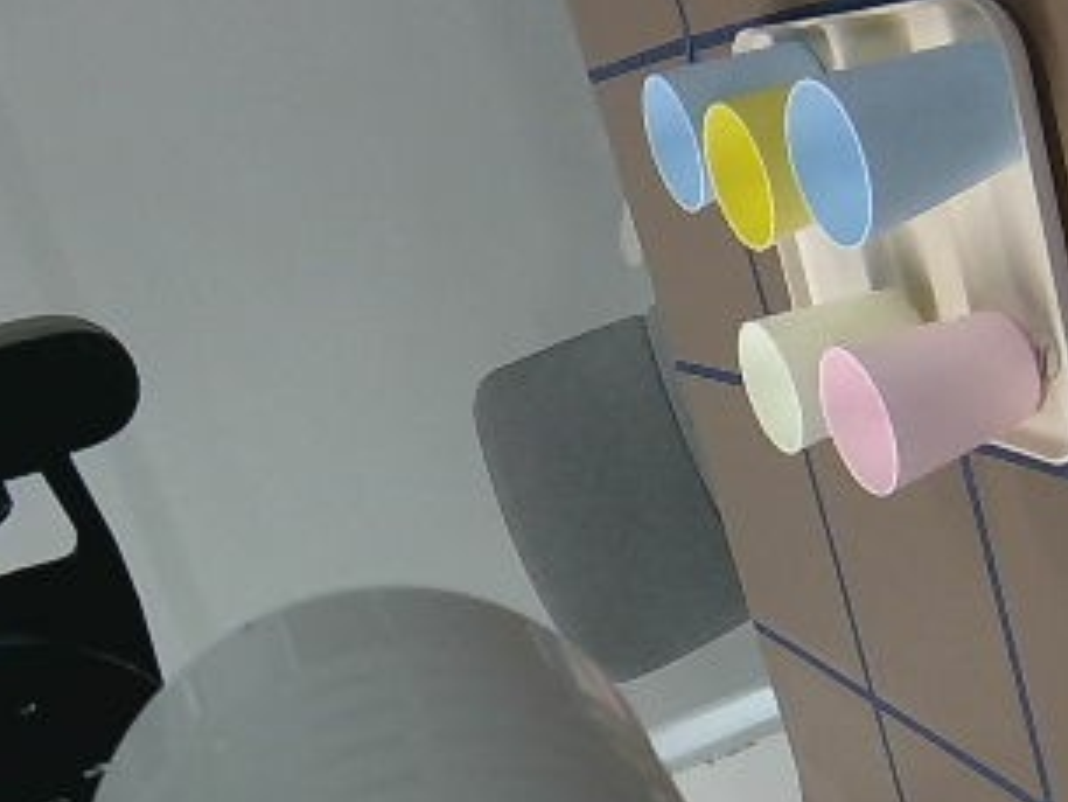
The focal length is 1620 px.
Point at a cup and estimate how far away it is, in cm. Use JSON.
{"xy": [929, 393], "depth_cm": 75.8}
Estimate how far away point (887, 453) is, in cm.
77.4
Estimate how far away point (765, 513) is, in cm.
125.6
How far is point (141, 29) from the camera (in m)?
2.11
